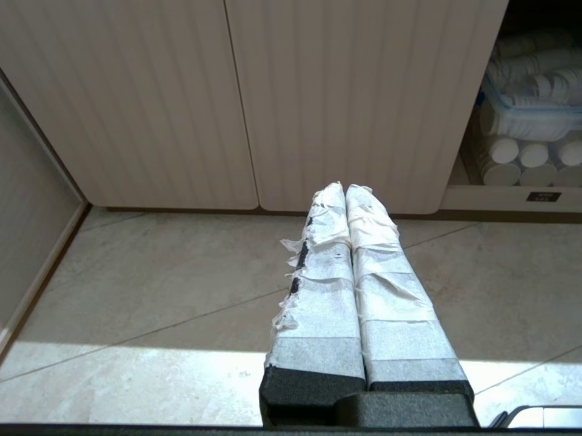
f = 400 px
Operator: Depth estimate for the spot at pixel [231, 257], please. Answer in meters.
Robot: about 0.938m
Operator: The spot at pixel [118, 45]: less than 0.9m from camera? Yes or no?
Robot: yes
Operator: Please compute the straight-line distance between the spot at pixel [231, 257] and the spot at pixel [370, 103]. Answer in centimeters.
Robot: about 46.8cm
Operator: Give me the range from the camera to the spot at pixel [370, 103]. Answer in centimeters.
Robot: about 71.5cm
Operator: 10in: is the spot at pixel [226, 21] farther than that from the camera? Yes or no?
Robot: yes
